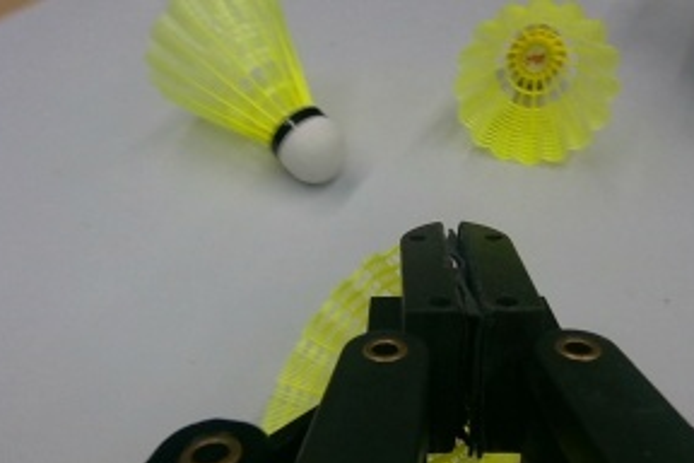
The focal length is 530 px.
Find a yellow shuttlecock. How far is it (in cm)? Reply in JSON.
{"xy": [227, 71], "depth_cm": 20.0}
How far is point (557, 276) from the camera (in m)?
0.194
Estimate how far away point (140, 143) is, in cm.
23.2
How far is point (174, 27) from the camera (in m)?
0.195
